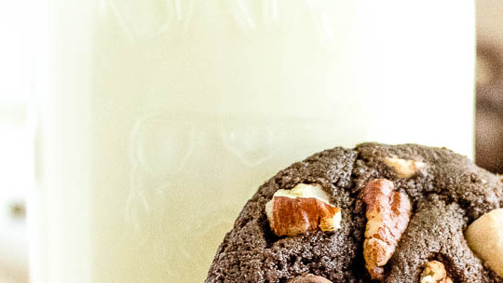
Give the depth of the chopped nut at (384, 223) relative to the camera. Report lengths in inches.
10.7 inches from the camera.
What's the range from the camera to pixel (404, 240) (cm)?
Approximately 27.4 centimeters.
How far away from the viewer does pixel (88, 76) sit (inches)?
Its depth is about 11.7 inches.
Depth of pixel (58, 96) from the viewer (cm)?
That's 30.3 centimeters.
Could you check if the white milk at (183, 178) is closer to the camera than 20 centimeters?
Nope.
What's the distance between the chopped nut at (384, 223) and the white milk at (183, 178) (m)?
Around 0.037 meters.
